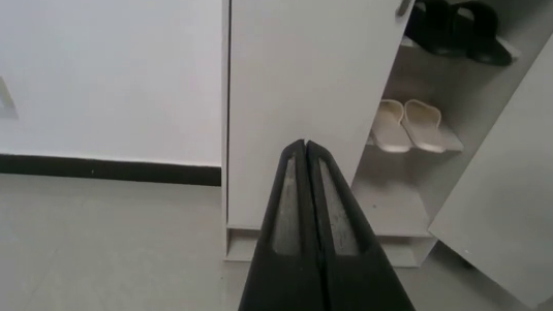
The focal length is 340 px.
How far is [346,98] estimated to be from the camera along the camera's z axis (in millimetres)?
557

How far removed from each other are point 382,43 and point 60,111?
82.7cm

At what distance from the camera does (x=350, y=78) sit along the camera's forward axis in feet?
1.75

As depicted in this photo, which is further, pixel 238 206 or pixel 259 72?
pixel 238 206

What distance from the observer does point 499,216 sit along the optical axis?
674mm

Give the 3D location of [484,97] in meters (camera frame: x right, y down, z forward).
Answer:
(0.423, -0.118, 0.684)

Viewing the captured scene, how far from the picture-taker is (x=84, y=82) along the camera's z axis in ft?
2.77

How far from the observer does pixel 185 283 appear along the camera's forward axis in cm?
81.2

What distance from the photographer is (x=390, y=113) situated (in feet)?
2.53

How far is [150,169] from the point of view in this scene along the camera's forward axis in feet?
3.30

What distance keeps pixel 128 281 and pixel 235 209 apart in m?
0.34

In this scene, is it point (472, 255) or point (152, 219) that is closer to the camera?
point (472, 255)

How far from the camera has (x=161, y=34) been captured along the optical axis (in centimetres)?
77.5

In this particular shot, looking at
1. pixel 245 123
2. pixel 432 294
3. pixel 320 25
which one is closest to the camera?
pixel 320 25

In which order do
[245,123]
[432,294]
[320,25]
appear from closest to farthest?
[320,25]
[245,123]
[432,294]

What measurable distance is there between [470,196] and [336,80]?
0.42m

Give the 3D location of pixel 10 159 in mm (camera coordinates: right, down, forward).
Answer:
(-774, 12, 976)

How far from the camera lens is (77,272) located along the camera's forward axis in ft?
2.65

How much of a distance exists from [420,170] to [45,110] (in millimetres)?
1019

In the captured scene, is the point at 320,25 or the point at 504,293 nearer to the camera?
the point at 320,25

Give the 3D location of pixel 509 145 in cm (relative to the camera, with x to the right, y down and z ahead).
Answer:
(43.0, -1.9, 61.8)

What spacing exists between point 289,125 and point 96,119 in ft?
1.98

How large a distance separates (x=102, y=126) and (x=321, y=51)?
69.0 centimetres
